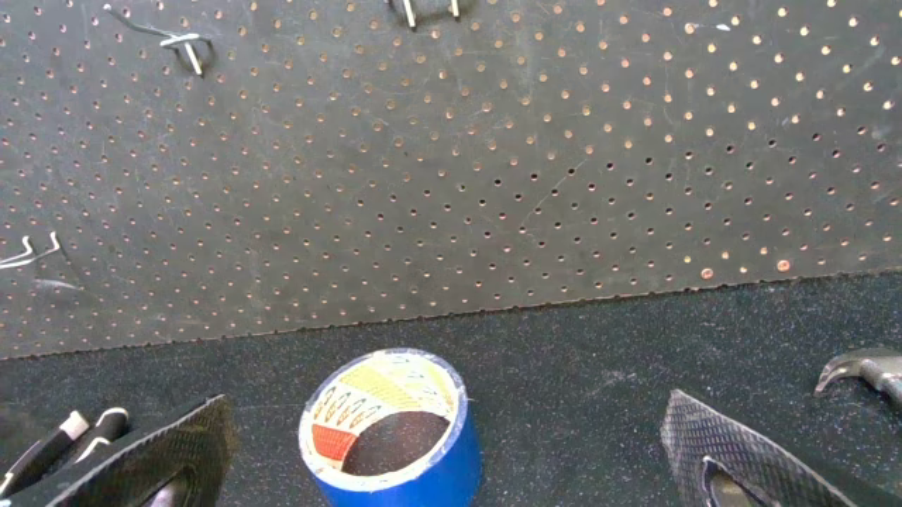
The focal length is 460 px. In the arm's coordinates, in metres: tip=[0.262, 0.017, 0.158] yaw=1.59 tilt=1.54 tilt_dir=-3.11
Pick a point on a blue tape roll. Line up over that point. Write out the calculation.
Blue tape roll: pixel (437, 483)
Going straight down, the gripper lands: below the picture
Error right in the picture ≈ -0.028 m
Error up in the picture ≈ 0.060 m
Picture right, in the arm's axes = (cos(yaw), sin(yaw)) = (cos(1.59), sin(1.59)) = (-0.019, 1.000)
Picture up, in the arm's axes = (-sin(yaw), cos(yaw)) = (-1.000, -0.019)
Move = error right * picture right + error up * picture up = -0.028 * (-0.019, 1.000) + 0.060 * (-1.000, -0.019) = (-0.059, -0.029) m
Target = tip + move = (0.262, 0.017) + (-0.059, -0.029) = (0.203, -0.012) m
Distance to move = sqrt((-0.059)^2 + (-0.029)^2) = 0.066 m
Lined up already (within 0.02 m)? 0.066 >= 0.02, so no
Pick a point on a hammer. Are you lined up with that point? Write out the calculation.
Hammer: pixel (868, 364)
Going straight down, the gripper lands: below the picture
Error right in the picture ≈ 0.201 m
Error up in the picture ≈ 0.117 m
Picture right, in the arm's axes = (cos(yaw), sin(yaw)) = (cos(1.59), sin(1.59)) = (-0.019, 1.000)
Picture up, in the arm's axes = (-sin(yaw), cos(yaw)) = (-1.000, -0.019)
Move = error right * picture right + error up * picture up = 0.201 * (-0.019, 1.000) + 0.117 * (-1.000, -0.019) = (-0.121, 0.199) m
Target = tip + move = (0.262, 0.017) + (-0.121, 0.199) = (0.141, 0.216) m
Distance to move = sqrt((-0.121)^2 + 0.199^2) = 0.233 m
Lined up (within 0.02 m)? 0.233 >= 0.02, so no
